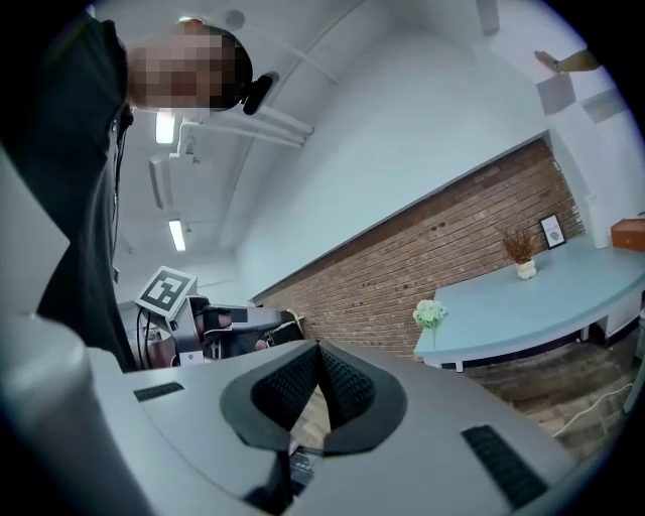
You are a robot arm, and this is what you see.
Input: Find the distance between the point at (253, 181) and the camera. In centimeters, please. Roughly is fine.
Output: Somewhere near 225 cm.
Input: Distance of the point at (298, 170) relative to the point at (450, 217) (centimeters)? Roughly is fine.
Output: approx 167 cm
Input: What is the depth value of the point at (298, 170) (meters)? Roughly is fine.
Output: I'd estimate 1.70 m.
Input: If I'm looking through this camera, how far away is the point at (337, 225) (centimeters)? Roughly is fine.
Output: That's 144 cm.
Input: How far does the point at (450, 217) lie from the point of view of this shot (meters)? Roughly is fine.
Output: Looks like 0.86 m.
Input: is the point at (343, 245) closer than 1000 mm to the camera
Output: no
